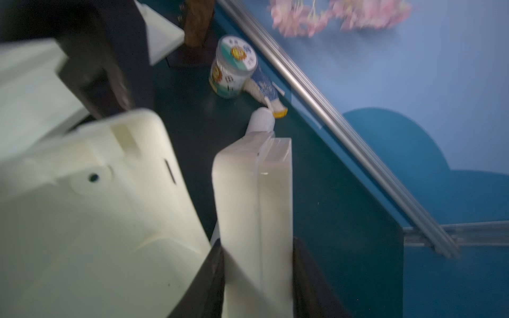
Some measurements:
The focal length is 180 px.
The small jar located at (236,62) lies at roughly 342 mm from the camera.
The true width of the small jar located at (236,62) is 80 mm.
